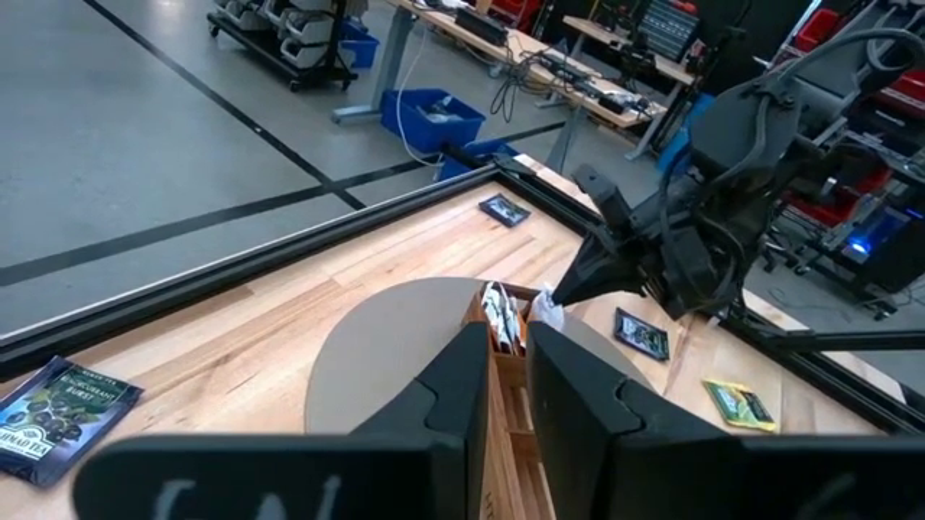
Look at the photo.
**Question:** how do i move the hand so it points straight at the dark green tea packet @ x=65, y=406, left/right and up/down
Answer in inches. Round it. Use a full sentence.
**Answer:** To face the dark green tea packet @ x=65, y=406 head-on, the hand should translate 11 inches left and 5 inches down.

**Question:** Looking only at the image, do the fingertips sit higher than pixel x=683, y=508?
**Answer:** Yes.

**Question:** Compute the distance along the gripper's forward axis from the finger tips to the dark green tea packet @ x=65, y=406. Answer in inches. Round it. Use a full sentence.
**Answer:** Along the gripper's pointing direction, the dark green tea packet @ x=65, y=406 lies ahead of the fingertips by 6 inches.

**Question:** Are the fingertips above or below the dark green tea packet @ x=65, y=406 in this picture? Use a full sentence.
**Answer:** The fingertips appear above the dark green tea packet @ x=65, y=406 in the picture.

